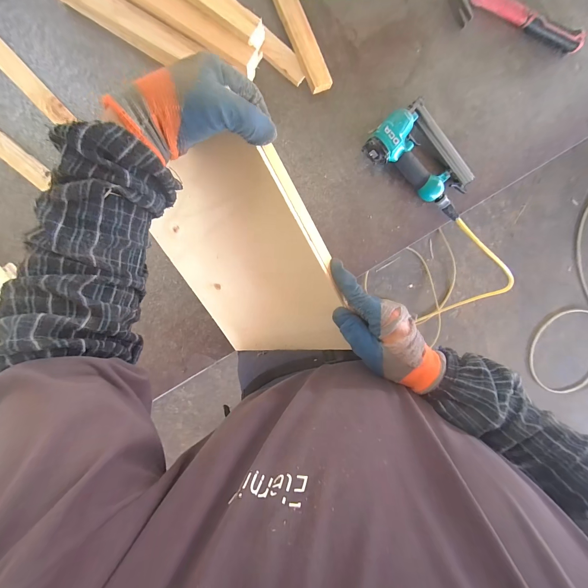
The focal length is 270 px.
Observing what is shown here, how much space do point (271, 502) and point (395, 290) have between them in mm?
1378

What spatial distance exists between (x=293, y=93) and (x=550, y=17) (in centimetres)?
62.5

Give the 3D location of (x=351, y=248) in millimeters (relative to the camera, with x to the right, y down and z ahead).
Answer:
(130, -101, 598)

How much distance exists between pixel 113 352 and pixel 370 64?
71.4 centimetres

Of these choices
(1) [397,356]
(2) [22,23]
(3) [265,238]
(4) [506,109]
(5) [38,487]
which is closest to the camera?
(5) [38,487]

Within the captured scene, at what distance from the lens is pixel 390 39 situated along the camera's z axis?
0.568 m

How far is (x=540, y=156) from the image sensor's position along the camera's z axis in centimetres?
65.0

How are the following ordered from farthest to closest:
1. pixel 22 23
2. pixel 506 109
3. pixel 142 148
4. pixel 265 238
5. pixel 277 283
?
pixel 506 109
pixel 22 23
pixel 277 283
pixel 265 238
pixel 142 148

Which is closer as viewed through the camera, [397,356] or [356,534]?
[356,534]

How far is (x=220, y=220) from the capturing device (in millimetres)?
364

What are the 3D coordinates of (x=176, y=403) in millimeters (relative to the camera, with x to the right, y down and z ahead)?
(-598, 561, 1359)

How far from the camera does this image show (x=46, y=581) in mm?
130

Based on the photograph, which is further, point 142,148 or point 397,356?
point 397,356

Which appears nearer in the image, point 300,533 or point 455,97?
point 300,533

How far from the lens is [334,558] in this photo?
0.158m

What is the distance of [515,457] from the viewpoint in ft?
0.966

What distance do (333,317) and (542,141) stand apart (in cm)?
75.0

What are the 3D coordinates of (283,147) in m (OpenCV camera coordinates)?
(-0.022, -0.300, 0.547)

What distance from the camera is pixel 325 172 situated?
0.570 metres

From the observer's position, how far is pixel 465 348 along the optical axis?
160.0 centimetres

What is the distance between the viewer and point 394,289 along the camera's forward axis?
143.5 cm

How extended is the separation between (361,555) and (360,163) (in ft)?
2.020

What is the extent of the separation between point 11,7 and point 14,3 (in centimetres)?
1.0
